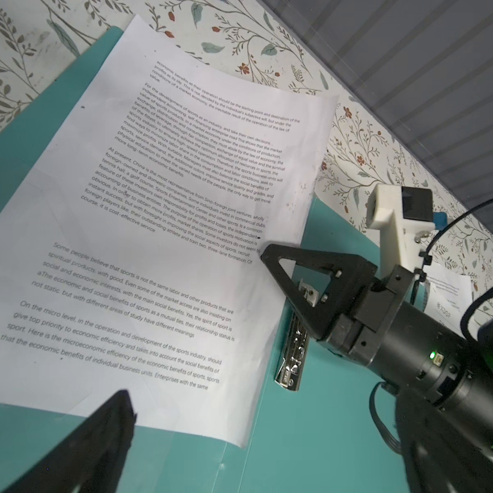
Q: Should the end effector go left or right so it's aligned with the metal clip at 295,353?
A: Right.
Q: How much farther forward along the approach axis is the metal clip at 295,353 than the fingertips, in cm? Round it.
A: 13 centimeters.
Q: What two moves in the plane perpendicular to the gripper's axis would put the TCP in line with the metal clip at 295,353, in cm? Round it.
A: Right by 3 centimeters; down by 12 centimeters.
